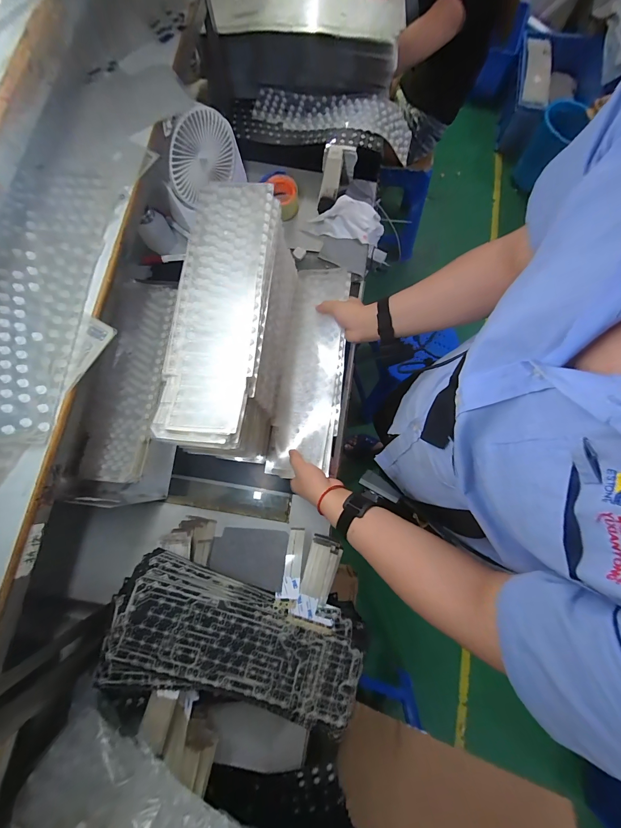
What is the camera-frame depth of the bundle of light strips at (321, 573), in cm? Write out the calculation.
Edge pixels: (329, 537), (310, 597)
Real size parallel to the image plane ≈ 10.8 cm
Apparent size = √((329 - 310)² + (597 - 537)²) = 63 px
Focal length ≈ 310 px
Depth = focal length × real size / apparent size = 310 × 10.8 / 63 = 53.1 cm
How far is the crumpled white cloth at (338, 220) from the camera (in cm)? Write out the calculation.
Edge pixels: (307, 221), (382, 234)
Real size parallel to the image plane ≈ 18.3 cm
Apparent size = √((382 - 307)² + (234 - 221)²) = 76 px
Depth = focal length × real size / apparent size = 310 × 18.3 / 76 = 74.6 cm
